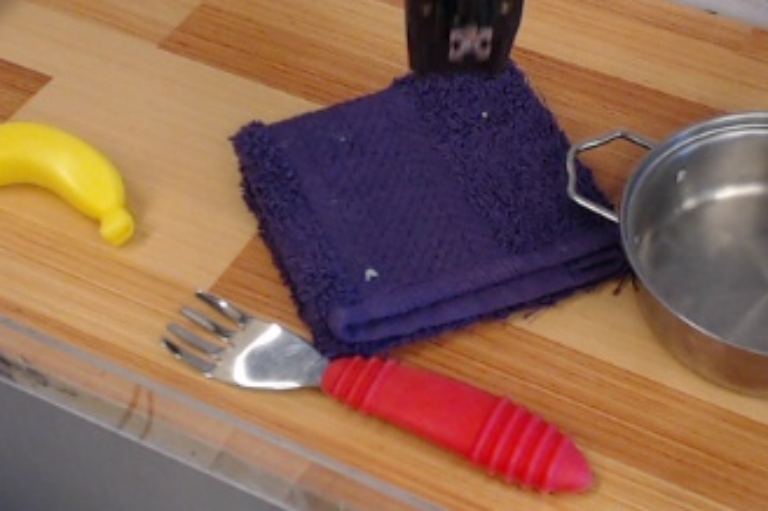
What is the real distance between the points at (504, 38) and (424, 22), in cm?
2.2
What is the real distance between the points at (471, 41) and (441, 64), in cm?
4.2
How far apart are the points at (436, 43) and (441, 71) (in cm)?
1.4
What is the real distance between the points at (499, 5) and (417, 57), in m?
0.033
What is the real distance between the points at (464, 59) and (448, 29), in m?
0.029
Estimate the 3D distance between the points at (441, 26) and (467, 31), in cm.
1.6
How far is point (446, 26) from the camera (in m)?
0.353
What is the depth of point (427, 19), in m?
0.350
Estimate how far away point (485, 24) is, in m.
0.340
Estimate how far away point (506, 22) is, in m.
0.354
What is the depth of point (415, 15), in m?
0.349
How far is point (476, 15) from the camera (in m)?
0.337
